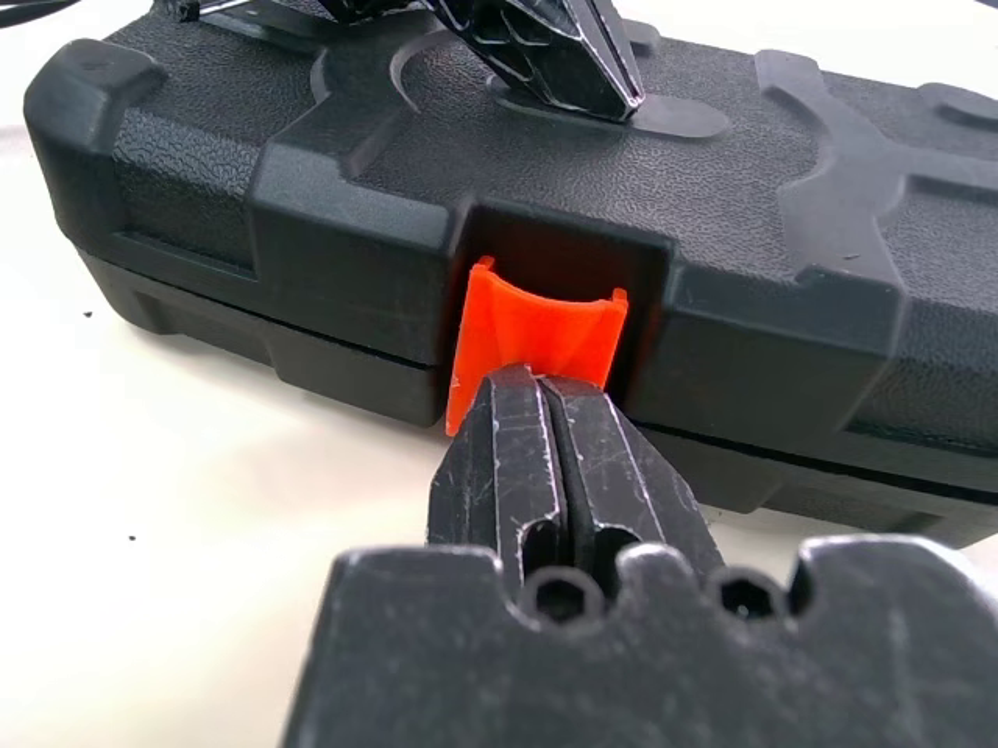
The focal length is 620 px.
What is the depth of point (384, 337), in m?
0.120
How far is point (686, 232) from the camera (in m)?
0.103
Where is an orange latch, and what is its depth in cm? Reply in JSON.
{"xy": [510, 326], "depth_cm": 10.1}
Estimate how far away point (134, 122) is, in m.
0.115
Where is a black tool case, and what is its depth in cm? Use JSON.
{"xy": [283, 186], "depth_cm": 10.7}
